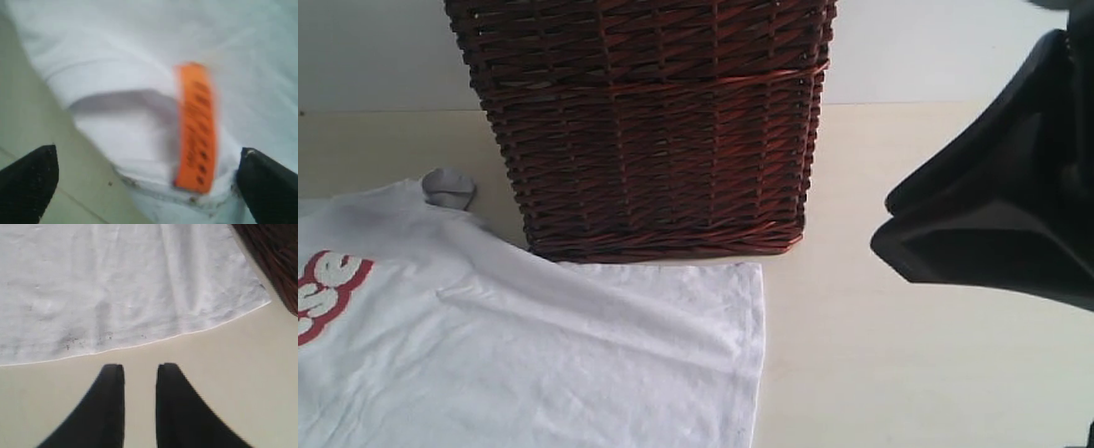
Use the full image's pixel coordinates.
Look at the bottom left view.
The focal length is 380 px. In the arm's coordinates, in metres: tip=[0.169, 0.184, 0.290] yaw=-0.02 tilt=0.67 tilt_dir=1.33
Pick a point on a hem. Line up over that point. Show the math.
Hem: at (124, 346)
Spot straight below the gripper: (83, 397)
Error right in the picture ~ 0.042 m
Error up in the picture ~ 0.056 m
Picture right, in the arm's axes = (cos(yaw), sin(yaw)) = (cos(-0.02), sin(-0.02)) = (1.000, -0.020)
Picture up, in the arm's axes = (-sin(yaw), cos(yaw)) = (0.020, 1.000)
Move = error right * picture right + error up * picture up = 0.042 * (1.000, -0.020) + 0.056 * (0.020, 1.000) = (0.043, 0.055) m
Target = tip + move = (0.169, 0.184) + (0.043, 0.055) = (0.212, 0.239) m
Distance to move = sqrt(0.043**2 + 0.055**2) = 0.070 m
Lined up to begin with (within 0.02 m)? 0.070 >= 0.02, so no
